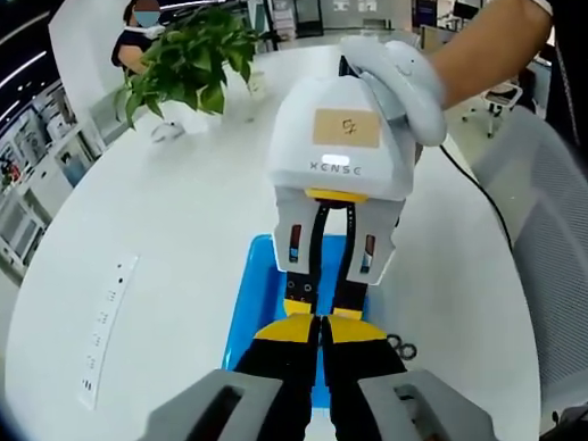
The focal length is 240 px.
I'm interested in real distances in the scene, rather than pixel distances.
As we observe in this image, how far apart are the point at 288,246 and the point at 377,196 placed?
0.285 feet

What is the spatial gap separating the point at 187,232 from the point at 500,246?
472mm

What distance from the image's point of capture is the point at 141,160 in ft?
1.901

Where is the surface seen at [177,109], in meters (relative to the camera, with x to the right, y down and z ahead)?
(-0.320, -0.289, 0.544)

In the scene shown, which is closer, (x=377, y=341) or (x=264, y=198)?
(x=377, y=341)

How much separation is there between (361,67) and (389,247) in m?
0.112

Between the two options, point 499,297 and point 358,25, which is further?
point 358,25

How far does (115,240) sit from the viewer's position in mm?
381

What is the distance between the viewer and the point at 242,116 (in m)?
0.616

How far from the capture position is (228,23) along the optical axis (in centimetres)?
41.7

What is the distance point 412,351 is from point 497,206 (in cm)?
30.2

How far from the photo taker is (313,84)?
9.3 cm

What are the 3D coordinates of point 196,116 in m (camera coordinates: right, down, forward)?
(-0.267, -0.270, 0.560)

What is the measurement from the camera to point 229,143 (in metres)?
0.523

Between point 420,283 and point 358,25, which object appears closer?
point 420,283

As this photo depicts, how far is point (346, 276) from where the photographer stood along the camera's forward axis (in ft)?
0.521

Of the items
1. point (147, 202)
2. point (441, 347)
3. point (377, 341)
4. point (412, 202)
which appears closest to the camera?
point (377, 341)

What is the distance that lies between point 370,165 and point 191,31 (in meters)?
0.610

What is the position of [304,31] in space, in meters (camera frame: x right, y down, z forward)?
(0.118, -4.475, 4.409)

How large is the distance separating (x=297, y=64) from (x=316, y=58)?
13.4 cm

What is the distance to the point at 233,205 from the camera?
0.384m

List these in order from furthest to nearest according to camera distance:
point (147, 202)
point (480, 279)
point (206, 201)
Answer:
1. point (147, 202)
2. point (206, 201)
3. point (480, 279)

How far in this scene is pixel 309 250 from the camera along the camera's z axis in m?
0.163
